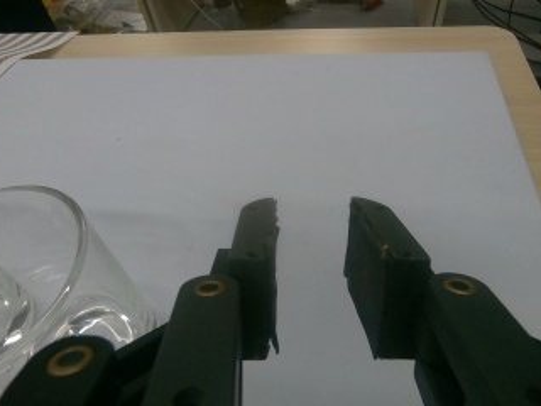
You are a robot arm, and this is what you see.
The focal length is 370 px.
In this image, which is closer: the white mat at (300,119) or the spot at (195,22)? the white mat at (300,119)
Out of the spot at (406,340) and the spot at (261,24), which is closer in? the spot at (406,340)
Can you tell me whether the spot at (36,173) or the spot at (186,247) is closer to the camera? the spot at (186,247)
